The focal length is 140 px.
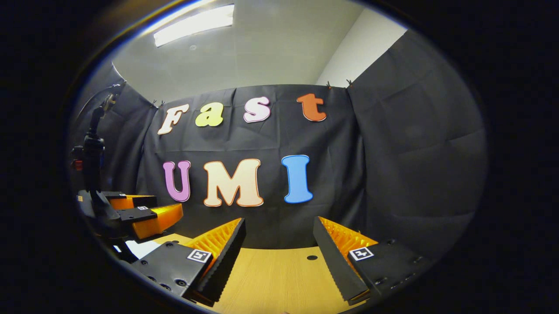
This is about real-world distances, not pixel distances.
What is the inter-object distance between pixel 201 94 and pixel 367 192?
68.30 inches

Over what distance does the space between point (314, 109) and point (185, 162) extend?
106.6cm

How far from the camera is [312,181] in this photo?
0.826 meters

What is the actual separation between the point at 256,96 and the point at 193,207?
1.083 m

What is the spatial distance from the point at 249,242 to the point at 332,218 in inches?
21.42

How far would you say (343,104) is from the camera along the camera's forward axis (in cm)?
105.5

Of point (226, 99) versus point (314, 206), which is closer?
point (314, 206)

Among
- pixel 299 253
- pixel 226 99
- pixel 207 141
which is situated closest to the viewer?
pixel 299 253

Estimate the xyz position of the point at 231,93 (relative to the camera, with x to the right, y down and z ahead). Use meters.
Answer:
(-0.438, -0.687, 1.062)

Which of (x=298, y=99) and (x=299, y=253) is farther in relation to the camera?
(x=298, y=99)

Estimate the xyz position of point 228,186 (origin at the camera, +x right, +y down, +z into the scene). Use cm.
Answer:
(-32.1, 18.6, 80.8)

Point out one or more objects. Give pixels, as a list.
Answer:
- table [279,274]

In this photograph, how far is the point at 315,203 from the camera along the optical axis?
0.777 meters

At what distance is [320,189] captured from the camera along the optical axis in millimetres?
810

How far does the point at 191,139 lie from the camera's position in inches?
35.75

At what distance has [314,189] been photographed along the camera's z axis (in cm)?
81.0

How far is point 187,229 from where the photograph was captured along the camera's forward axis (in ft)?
2.347

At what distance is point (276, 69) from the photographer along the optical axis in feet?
6.585
